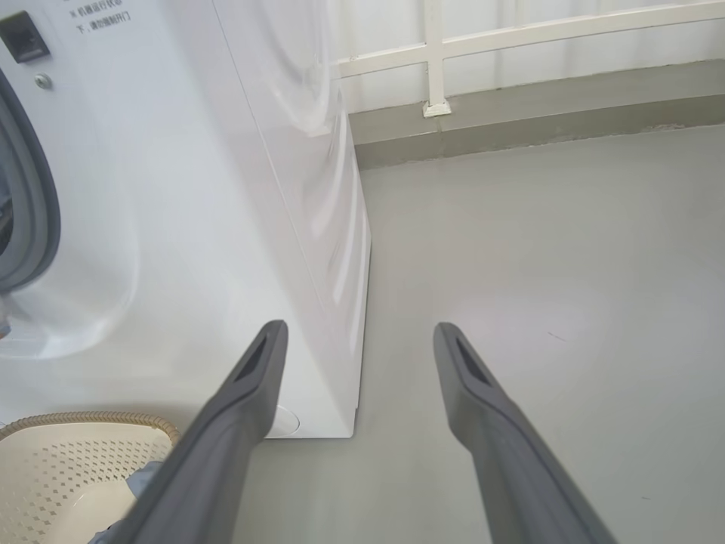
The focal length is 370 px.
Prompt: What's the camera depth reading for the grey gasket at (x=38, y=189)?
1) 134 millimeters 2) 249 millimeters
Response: 2)

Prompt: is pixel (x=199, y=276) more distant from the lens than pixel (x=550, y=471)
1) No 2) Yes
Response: 2)

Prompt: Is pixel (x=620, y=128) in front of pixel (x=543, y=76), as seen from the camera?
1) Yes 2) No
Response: 1)

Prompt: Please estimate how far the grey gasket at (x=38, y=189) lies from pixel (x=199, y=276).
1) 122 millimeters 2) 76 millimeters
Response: 1)

